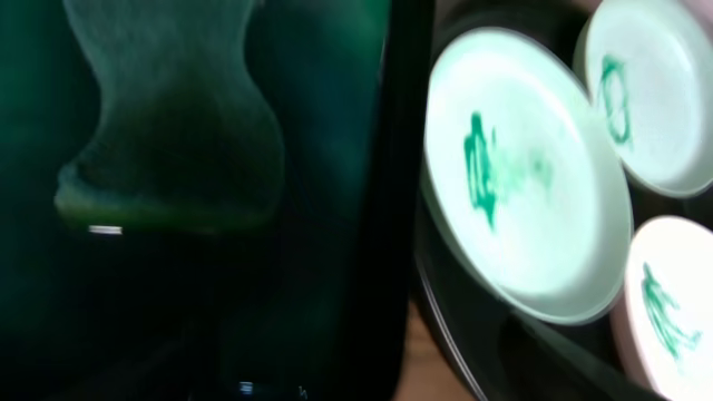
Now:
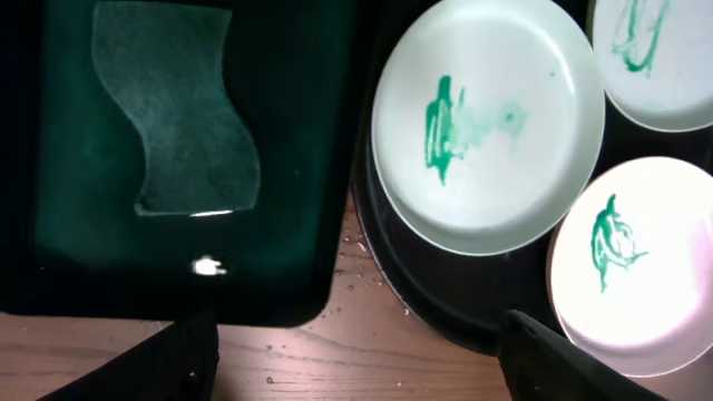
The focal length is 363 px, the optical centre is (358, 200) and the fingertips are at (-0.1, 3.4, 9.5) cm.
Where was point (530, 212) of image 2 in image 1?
[582, 275]
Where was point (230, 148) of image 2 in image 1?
[245, 121]
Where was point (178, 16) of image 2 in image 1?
out of view
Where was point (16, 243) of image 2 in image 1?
out of view
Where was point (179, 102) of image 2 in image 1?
[188, 38]
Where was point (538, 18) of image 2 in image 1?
[543, 79]
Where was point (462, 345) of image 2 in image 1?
out of view
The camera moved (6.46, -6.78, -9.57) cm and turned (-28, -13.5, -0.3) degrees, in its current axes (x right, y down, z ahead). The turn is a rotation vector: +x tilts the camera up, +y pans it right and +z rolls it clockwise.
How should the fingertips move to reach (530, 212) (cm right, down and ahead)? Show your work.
Same point in image 1: (582, 275)
Lens distortion: small
Corrected for the turn = (582, 275) rotated by (28, 13.5, 0.3) degrees = (731, 91)
Disparity in x = 731 − 530 = 201 px
Pixels from centre = 731 − 358 = 373 px
Depth = (focal length × move right − pixels from centre × move ahead) ÷ disparity = (363 × 6.46 − 373 × (-9.57)) ÷ 201 = (2344.98 − (-3569.61)) ÷ 201 = 5914.59 ÷ 201 = 29.4 cm
Right of the camera = (x − centre x) × depth ÷ focal length = (530 − 358) × 29.4 ÷ 363 = 13.9 cm
Down from the camera = (y − centre y) × depth ÷ focal length = (212 − 200) × 29.4 ÷ 363 = 1.0 cm
From the fingertips = (right, down, depth) − fingertips = (13.9, 1.0, 29.4) − (-0.1, 3.4, 9.5) = (14.0, -2.4, 19.9) cm
Between the fingers? no
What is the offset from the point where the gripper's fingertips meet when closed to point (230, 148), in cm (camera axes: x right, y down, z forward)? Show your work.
Same point in image 1: (245, 121)
Lens distortion: small
Corrected for the turn = (245, 121) rotated by (28, 13.5, 0.3) degrees = (319, -98)
Disparity in y = -98 − 148 = -246 px
Pixels from centre = -98 − 200 = -298 px
Depth = (focal length × move down − pixels from centre × move ahead) ÷ disparity = (363 × (-6.78) − (-298) × (-9.57)) ÷ (-246) = (-2461.14 − 2851.86) ÷ (-246) = -5313 ÷ (-246) = 21.6 cm
Right of the camera = (x − centre x) × depth ÷ focal length = (230 − 358) × 21.6 ÷ 363 = -7.6 cm
Down from the camera = (y − centre y) × depth ÷ focal length = (148 − 200) × 21.6 ÷ 363 = -3.1 cm
From the fingertips = (right, down, depth) − fingertips = (-7.6, -3.1, 21.6) − (-0.1, 3.4, 9.5) = (-7.5, -6.5, 12.1) cm
Between the fingers? no
